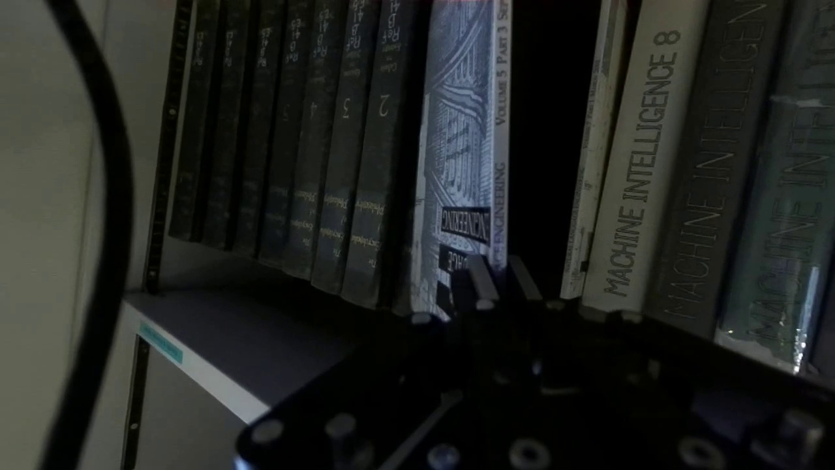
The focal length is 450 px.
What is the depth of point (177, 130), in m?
0.533
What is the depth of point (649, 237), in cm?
29.2
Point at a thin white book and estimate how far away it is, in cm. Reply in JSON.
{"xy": [670, 20], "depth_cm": 28.9}
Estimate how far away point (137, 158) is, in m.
0.512
